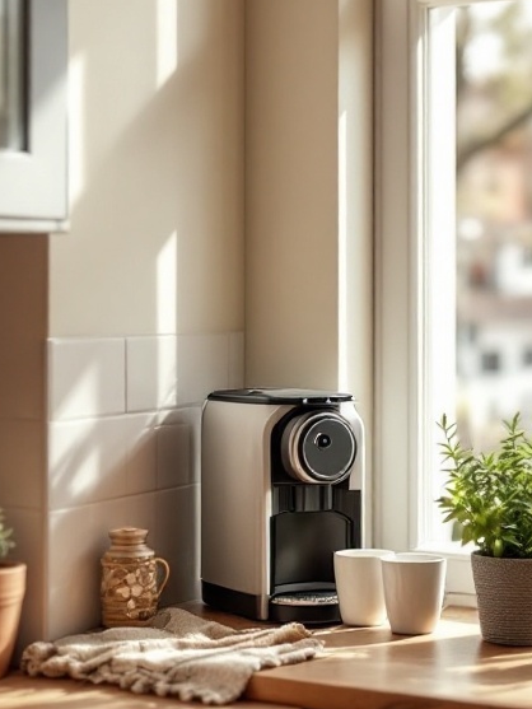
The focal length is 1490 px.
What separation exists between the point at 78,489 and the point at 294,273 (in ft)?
1.93

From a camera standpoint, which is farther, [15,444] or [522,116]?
[522,116]

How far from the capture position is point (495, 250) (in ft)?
22.6

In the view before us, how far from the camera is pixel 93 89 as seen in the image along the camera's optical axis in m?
2.19

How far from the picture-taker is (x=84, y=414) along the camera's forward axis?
7.11 ft

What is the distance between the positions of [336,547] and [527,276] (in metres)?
4.48

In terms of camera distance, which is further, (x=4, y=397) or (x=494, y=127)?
(x=494, y=127)

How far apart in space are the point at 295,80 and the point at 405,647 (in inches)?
38.5

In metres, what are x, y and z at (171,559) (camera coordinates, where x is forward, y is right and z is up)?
(2.38, -0.15, -0.33)

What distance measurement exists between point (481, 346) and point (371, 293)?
13.9 feet

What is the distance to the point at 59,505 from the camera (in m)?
2.12

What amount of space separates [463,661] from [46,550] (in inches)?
23.7

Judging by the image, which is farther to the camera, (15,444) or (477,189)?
(477,189)

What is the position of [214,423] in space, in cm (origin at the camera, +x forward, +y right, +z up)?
(232, -8, -11)

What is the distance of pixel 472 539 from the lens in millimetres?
2152

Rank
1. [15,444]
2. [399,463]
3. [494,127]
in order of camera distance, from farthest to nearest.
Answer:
[494,127], [399,463], [15,444]

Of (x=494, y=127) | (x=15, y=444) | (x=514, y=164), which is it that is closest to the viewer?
(x=15, y=444)

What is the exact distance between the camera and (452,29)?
2600 mm

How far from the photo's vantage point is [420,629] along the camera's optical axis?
2.20 m

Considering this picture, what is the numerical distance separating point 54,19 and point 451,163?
94 centimetres

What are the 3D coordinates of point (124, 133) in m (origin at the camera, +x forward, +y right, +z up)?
(2.26, -0.21, 0.33)

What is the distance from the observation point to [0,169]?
5.95 feet

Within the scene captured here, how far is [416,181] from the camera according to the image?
2.56m
